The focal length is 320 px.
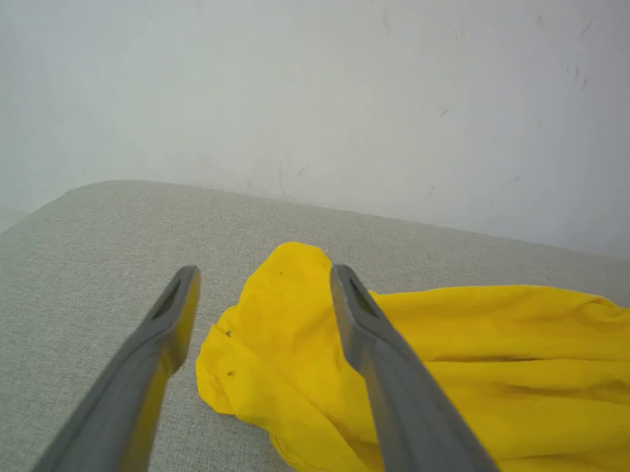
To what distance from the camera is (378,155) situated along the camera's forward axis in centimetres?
55.8

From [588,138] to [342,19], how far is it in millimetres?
419

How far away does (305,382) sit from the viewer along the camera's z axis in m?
0.20

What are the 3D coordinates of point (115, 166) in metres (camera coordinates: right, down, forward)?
(-0.395, -0.138, 0.592)

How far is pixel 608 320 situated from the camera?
277mm

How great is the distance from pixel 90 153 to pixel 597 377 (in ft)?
2.50

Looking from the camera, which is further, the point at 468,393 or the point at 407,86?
the point at 407,86

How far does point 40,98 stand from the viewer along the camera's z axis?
52.0 cm

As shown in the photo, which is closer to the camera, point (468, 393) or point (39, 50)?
point (468, 393)

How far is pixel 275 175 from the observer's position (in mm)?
588

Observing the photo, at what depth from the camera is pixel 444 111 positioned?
514mm

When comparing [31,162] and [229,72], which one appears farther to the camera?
[31,162]

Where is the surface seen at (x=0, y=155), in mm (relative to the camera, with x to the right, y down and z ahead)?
(-663, -170, 588)

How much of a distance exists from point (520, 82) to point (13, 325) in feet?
2.14

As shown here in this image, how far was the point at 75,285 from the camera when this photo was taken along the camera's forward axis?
0.25m

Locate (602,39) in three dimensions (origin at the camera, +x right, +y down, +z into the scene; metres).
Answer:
(0.388, -0.266, 0.448)

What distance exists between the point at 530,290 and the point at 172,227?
336 mm

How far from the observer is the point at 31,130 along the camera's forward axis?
1.816ft

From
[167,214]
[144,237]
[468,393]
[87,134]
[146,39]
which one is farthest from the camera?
[87,134]

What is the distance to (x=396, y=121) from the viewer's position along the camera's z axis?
52.5 cm

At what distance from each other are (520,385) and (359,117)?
16.52 inches

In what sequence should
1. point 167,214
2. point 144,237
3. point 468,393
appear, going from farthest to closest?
point 167,214 → point 144,237 → point 468,393

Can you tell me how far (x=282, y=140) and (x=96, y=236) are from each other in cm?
34.0
